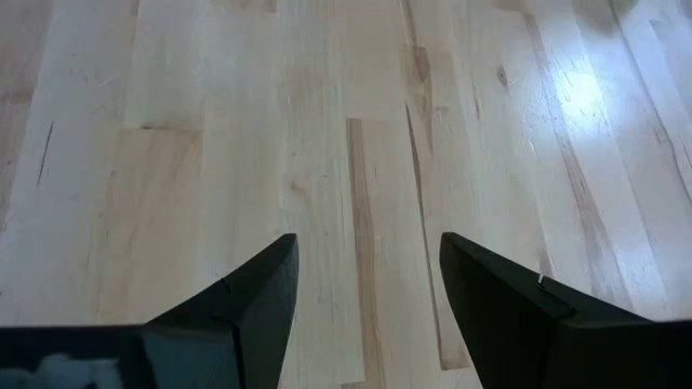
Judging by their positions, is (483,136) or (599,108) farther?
(599,108)

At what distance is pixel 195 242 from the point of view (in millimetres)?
187

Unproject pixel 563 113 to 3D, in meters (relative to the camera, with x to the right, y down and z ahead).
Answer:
(0.171, -0.060, 0.271)

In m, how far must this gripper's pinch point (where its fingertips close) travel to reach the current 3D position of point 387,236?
0.103

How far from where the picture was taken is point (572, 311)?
61 millimetres

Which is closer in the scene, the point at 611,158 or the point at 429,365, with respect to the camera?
the point at 429,365

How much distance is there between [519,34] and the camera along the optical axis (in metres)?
0.288

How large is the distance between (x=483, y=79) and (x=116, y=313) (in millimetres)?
277

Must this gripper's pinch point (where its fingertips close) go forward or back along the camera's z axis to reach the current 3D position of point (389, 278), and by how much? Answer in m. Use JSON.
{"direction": "forward", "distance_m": 0.094}

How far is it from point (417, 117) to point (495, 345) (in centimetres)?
18.7

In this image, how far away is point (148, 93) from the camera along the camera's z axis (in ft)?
0.677

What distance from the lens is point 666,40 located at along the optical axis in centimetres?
32.6

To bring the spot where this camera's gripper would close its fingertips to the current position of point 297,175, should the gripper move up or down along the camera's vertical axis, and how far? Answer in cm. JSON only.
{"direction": "up", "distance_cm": 2.8}

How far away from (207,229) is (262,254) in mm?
115

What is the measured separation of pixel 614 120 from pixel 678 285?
130 millimetres

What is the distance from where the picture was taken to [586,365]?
0.169 feet

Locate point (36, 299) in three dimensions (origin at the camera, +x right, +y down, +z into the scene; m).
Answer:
(-0.145, 0.051, 0.165)

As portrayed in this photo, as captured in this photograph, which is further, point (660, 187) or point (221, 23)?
point (660, 187)

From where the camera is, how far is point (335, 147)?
22.2 centimetres

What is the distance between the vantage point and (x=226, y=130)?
0.210m

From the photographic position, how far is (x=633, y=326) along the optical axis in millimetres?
45

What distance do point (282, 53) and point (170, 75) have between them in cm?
7.1

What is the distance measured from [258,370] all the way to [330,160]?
6.23 inches

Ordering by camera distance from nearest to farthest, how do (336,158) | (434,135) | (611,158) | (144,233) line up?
(144,233) → (336,158) → (434,135) → (611,158)

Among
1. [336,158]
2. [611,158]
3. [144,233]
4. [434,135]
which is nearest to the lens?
[144,233]

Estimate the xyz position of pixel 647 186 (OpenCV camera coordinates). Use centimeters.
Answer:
(23.2, -0.4, 26.7)

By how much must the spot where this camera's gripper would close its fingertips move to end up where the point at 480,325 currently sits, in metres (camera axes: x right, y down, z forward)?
(0.022, 0.013, -0.027)
